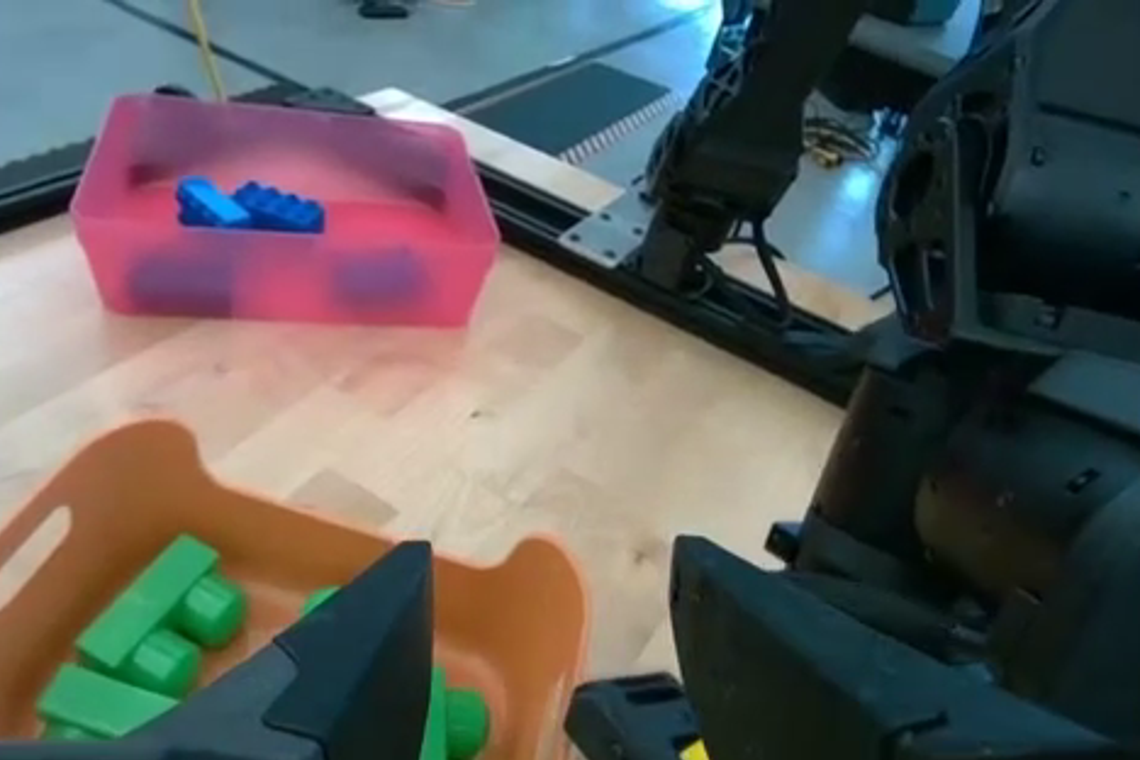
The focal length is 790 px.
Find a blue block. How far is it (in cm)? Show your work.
Position in the image: (283, 210)
Edge pixels: (235, 199), (322, 224)
Span in the image = sqrt((322 - 235)**2 + (224 - 199)**2) = 91 px
Actual span ~ 6.4 cm
Distance = focal length * actual span / span in the image = 790 * 6.4 / 91 = 55.6 cm
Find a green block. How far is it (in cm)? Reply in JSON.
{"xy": [88, 702], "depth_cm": 27.4}
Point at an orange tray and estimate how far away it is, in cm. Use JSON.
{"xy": [132, 495], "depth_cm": 32.7}
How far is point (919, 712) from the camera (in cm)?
6.0
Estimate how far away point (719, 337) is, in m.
0.573
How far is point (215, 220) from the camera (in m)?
0.523
